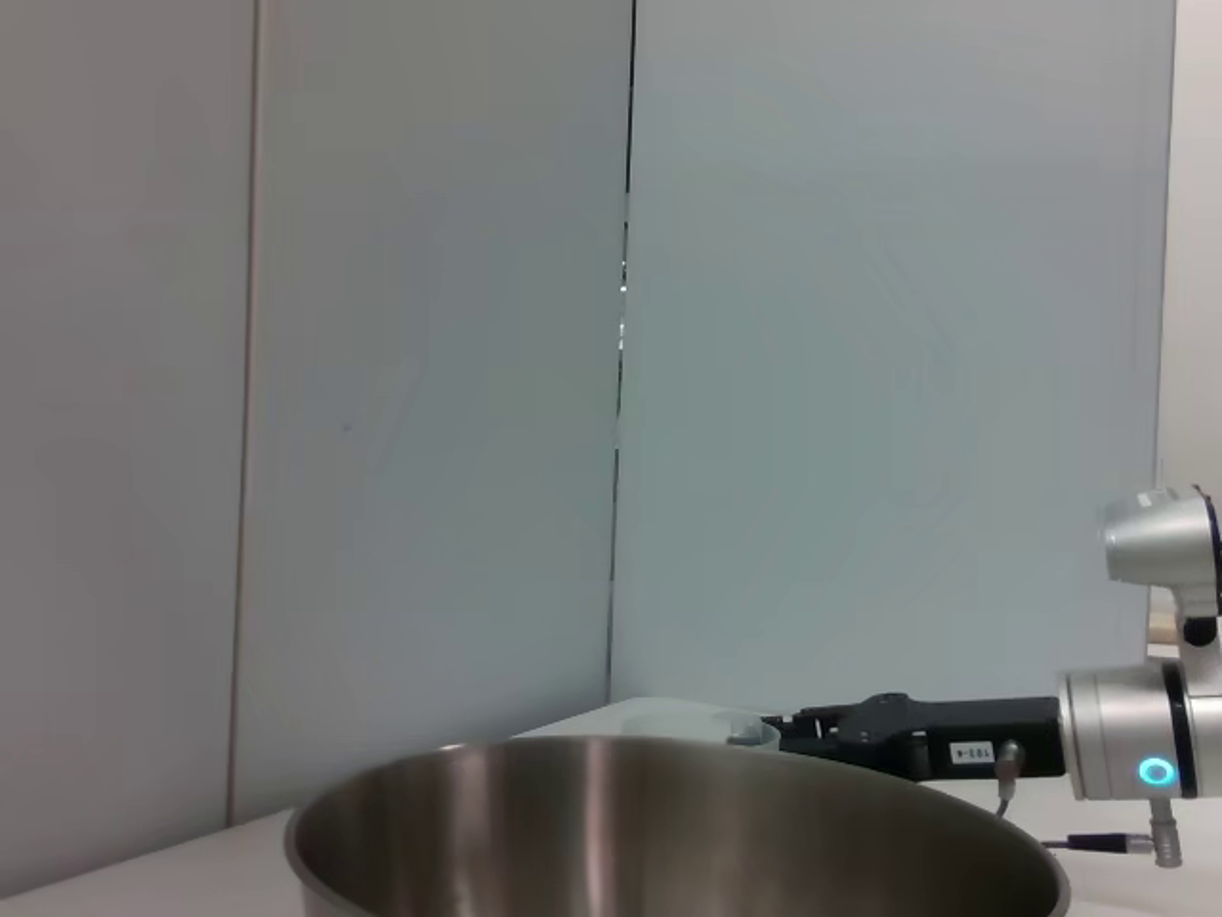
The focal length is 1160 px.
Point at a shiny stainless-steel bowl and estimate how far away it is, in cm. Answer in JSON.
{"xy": [669, 831], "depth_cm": 42.8}
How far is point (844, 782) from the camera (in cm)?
41.5
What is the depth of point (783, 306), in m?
0.869
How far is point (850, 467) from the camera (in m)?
0.845
